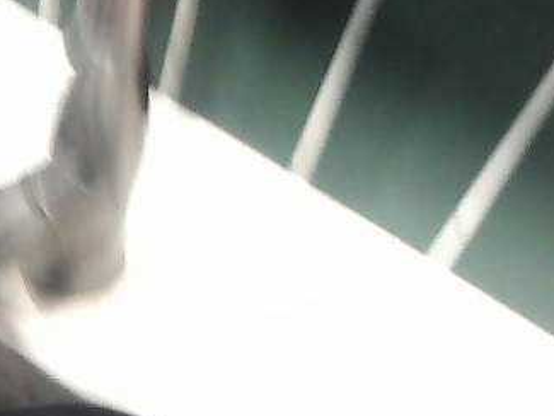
Of the two, the point at <444, 115> and the point at <121, 273>, which one is farther back?
The point at <121, 273>.
Is the point at <26, 178> farther from the camera than the point at <171, 236>, or is it the other way around?
The point at <171, 236>.
The point at <507, 161> — depth? Use metres.
Around 0.307 meters.
Checking: how far is the point at <256, 386> from my camera right now? Use metres.
Around 0.349 meters.
